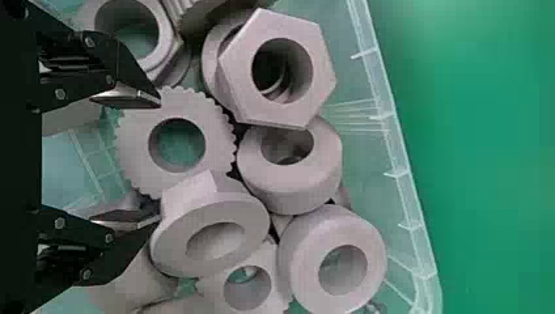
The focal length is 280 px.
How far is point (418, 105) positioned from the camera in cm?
38.3

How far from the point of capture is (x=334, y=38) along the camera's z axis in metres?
0.22

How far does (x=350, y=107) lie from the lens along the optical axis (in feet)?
0.78

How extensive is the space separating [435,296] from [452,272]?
240 mm

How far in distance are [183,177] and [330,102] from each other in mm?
151

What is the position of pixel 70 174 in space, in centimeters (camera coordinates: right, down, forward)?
(-20.8, 1.5, 27.8)

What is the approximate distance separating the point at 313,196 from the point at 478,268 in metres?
0.38

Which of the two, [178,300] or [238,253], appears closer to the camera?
[178,300]

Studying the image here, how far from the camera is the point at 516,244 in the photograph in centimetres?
45.9

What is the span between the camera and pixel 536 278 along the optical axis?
478mm

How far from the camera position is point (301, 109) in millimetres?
226

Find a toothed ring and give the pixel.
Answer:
(135, 140)

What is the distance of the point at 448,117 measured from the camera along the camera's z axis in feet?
1.30

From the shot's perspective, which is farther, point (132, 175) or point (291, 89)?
point (291, 89)

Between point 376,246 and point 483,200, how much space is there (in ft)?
0.93

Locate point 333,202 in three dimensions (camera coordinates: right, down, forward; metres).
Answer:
(0.058, 0.046, 0.304)

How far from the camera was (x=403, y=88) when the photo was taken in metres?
0.38

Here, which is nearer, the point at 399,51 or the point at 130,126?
the point at 130,126
